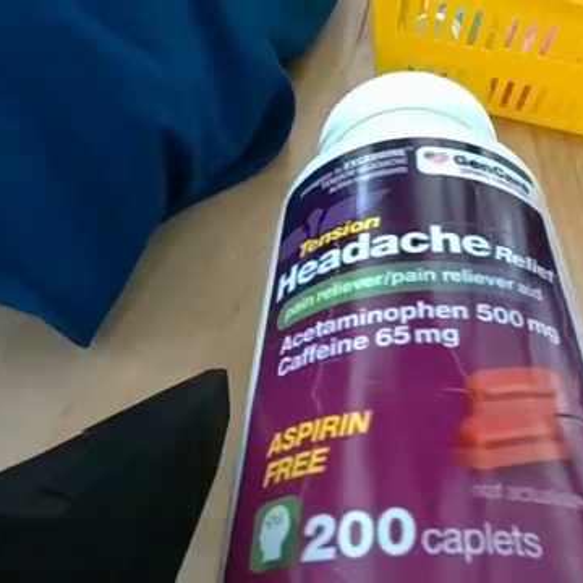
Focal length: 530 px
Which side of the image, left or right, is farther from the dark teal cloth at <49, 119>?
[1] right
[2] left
[1]
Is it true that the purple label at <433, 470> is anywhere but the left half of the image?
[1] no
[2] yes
[2]
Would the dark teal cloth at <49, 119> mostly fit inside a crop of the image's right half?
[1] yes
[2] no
[2]
